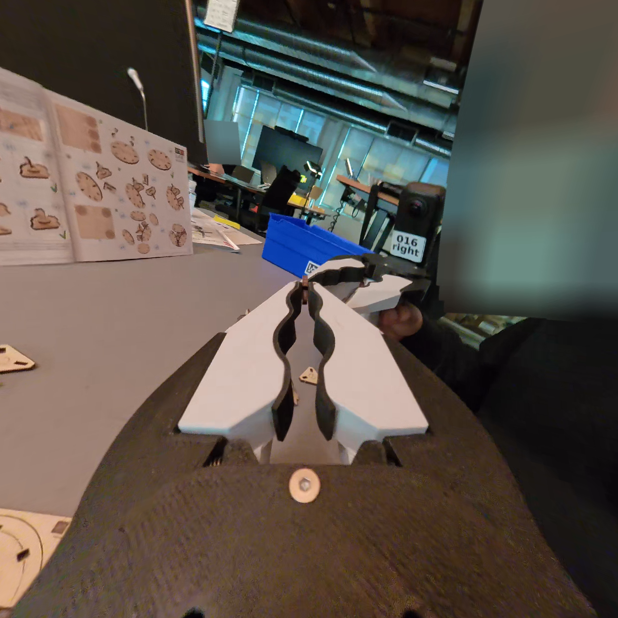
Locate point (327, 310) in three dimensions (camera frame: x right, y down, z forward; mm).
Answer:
(8, 0, 108)

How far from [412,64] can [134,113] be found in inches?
200.29

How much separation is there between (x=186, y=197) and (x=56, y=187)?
0.181 m

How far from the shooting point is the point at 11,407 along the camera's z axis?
148 millimetres

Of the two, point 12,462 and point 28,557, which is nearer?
point 28,557

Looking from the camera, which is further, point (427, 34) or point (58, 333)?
point (427, 34)

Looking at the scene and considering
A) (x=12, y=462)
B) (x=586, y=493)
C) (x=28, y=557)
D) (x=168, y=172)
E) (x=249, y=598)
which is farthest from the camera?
(x=168, y=172)

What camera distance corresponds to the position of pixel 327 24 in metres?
3.957

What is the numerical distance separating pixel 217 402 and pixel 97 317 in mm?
235

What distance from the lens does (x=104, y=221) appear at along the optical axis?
1.043 ft

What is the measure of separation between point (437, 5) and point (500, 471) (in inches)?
188.89

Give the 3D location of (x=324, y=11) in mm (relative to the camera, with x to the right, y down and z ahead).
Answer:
(227, -4252, 3701)

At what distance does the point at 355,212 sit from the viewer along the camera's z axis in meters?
4.979

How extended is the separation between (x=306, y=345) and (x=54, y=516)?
0.835 feet

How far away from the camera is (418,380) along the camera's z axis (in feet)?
0.252

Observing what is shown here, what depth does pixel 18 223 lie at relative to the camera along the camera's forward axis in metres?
0.251

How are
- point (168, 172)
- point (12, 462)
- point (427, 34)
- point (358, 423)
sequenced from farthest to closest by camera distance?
point (427, 34) > point (168, 172) > point (12, 462) > point (358, 423)

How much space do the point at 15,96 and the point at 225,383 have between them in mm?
362

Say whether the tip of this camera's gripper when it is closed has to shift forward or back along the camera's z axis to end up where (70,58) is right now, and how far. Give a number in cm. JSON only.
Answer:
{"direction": "forward", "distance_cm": 12.9}

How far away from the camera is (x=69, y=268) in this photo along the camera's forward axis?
0.283 metres

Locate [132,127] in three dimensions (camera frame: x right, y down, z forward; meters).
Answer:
(-0.228, -0.235, 0.336)

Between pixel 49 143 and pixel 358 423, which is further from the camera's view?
pixel 49 143

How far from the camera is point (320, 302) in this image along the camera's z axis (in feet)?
0.382

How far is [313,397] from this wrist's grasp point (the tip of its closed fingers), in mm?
146

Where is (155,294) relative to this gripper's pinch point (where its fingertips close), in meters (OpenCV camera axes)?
(-0.181, -0.003, 0.154)

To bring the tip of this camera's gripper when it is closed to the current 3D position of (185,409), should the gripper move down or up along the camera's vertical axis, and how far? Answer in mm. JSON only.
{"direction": "down", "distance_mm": 41}

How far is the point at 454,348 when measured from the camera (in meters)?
0.357
